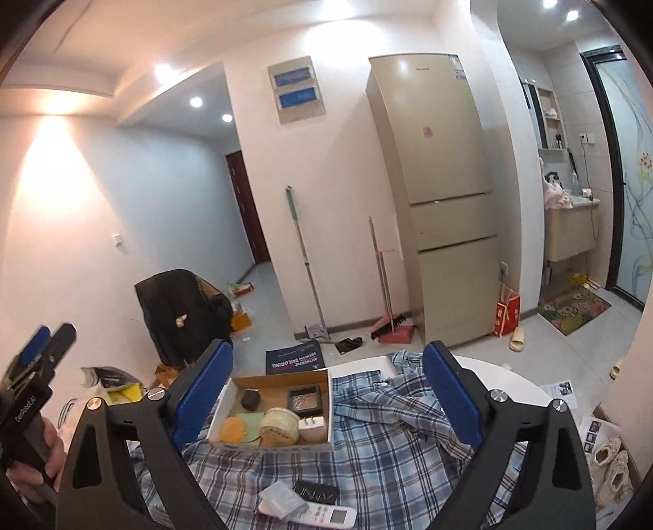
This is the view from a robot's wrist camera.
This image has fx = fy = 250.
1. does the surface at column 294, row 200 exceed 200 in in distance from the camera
no
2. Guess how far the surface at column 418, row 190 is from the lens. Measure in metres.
I'd estimate 1.137 m.
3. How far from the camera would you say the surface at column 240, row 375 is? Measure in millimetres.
1702 mm from the camera.
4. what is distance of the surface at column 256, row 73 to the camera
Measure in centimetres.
Somewhere near 134.3 cm.
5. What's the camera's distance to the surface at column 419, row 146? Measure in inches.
About 41.5 in from the camera.
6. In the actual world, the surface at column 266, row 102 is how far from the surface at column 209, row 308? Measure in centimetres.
About 146.0 cm apart.
